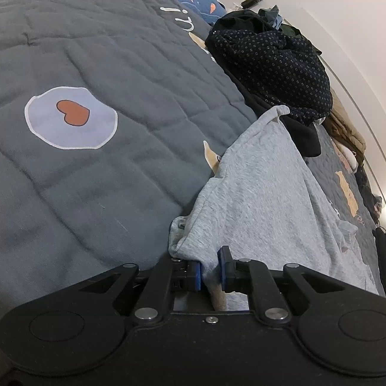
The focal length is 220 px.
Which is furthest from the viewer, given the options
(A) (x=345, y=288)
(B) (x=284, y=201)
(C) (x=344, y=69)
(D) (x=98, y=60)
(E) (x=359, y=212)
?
(C) (x=344, y=69)

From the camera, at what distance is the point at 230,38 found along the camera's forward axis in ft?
1.306

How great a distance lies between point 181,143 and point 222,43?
0.315 m

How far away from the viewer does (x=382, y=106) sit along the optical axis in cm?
111.5

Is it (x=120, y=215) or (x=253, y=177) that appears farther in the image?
(x=253, y=177)

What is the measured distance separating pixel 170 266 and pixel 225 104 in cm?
26.7

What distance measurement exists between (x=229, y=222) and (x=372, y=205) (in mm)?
1379

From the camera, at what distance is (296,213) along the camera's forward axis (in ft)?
0.811

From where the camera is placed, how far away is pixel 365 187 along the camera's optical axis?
106.7 cm

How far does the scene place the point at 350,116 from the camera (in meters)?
1.265

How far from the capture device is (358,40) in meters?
1.002

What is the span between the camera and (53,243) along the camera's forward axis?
0.312 feet

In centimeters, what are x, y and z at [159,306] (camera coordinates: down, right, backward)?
(3.7, -1.2, -6.5)

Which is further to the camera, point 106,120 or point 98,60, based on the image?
point 98,60

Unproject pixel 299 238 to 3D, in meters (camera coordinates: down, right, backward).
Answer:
(0.052, 0.123, -0.231)

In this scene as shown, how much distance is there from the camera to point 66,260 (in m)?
0.096

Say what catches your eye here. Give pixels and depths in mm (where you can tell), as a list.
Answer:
- light grey garment (262, 189): 213 mm
- wall (384, 59)
- dark grey quilt (93, 166): 130 mm

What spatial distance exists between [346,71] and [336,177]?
44.90 inches
